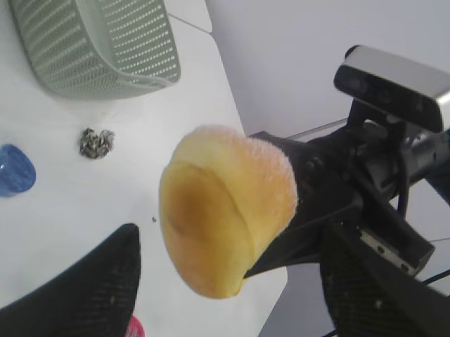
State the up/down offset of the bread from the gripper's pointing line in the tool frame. I'd say 0.013 m up.
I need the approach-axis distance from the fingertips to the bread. About 0.020 m, forward only.
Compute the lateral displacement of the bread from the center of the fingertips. That's 0.001 m left.
